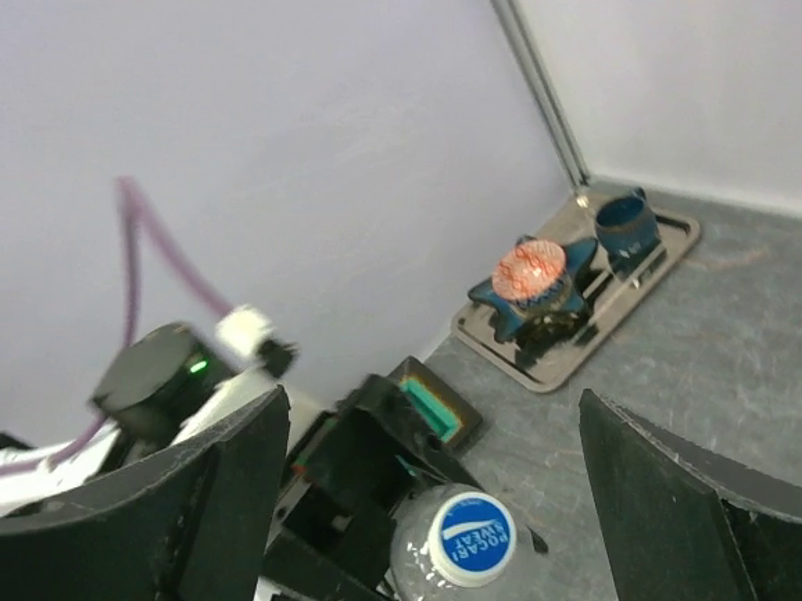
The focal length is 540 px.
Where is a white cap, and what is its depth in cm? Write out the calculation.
Location: (473, 539)
Opposite edges: (451, 581), (493, 498)
Size in pixels = √((493 − 451)² + (581 − 498)²) = 93 px
Actual size ≈ 3.1 cm
Depth = focal length × actual size / size in pixels = 540 × 3.1 / 93 = 18.0 cm
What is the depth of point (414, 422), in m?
0.280
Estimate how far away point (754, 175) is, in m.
0.743
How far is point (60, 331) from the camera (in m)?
0.658
